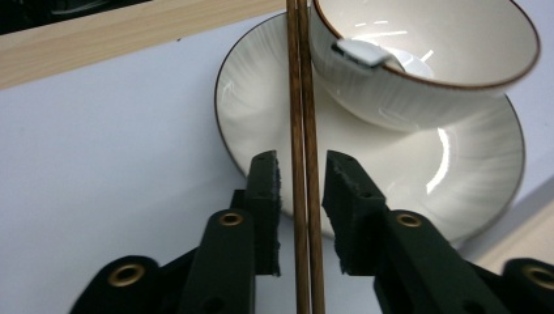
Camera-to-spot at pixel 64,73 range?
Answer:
202 mm
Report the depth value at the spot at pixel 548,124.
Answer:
212 mm
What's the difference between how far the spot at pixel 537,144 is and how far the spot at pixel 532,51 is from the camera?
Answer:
66 mm
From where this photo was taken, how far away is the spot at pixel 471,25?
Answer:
168 mm
